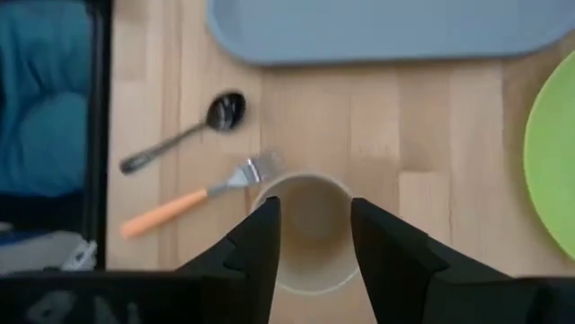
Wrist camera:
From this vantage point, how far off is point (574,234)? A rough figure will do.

0.23m

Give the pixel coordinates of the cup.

(307,216)

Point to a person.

no person in this image

